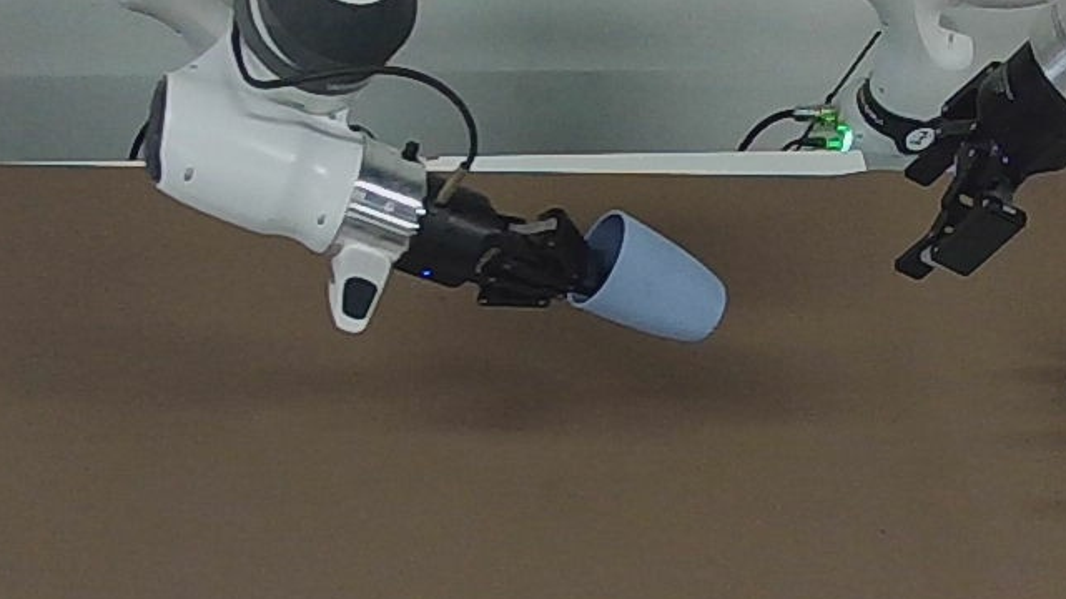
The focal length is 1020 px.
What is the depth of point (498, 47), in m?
1.845
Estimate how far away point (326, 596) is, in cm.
92.3
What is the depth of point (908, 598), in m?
0.934
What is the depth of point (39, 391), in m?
1.045
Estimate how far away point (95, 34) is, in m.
1.776
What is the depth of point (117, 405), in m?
1.038
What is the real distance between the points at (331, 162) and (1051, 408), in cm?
77.3
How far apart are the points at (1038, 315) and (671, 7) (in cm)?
93.4
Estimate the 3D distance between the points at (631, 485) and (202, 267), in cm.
54.4
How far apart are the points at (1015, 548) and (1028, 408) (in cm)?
16.4
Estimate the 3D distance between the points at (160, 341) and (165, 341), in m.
0.005
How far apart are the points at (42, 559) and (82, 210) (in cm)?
45.0
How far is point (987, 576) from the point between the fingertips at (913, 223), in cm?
38.0
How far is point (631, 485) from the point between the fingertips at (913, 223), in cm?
38.3
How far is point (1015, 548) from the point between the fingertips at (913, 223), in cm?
38.6
